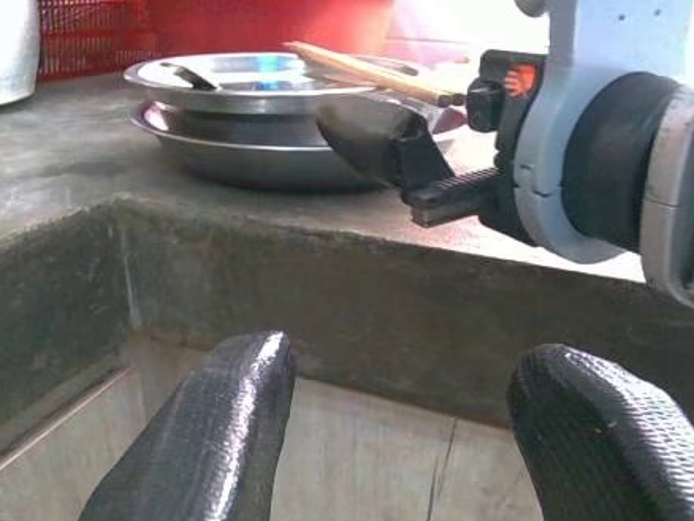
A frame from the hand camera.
### Distance of the point at column 517, row 121 from the lens?
roughly 17.9 centimeters

### Determine whether the point at column 395, row 444 is located at a distance greater than 20 centimeters from the camera.
yep

### Say which is nearer to the lens: the point at column 343, row 284 or the point at column 612, row 486.
the point at column 612, row 486

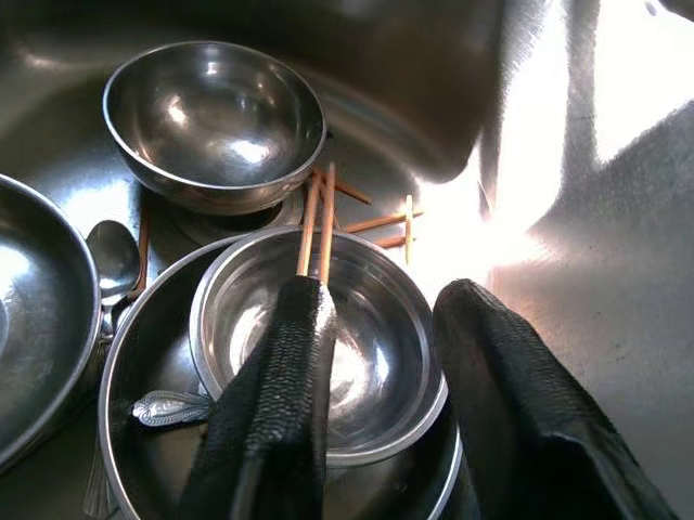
### Distance of the point at column 628, row 381 from the lens?
roughly 17.5 centimeters

### Determine whether the point at column 254, row 398 is located at a distance greater than 3.7 centimeters from the camera.
yep

### Say which is nearer to the lens: the point at column 275, row 169 or the point at column 421, row 193.
the point at column 275, row 169

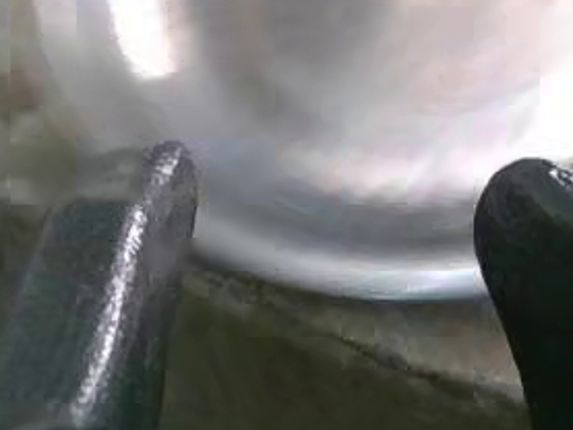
### Distance of the point at column 435, row 100 from the lens?
roughly 18.1 centimeters

### Determine whether the point at column 528, row 98 is located at a distance greater than 8.8 centimeters from the camera.
yep

### Say which is nearer to the lens: the point at column 282, row 273 or the point at column 414, row 50.
the point at column 282, row 273

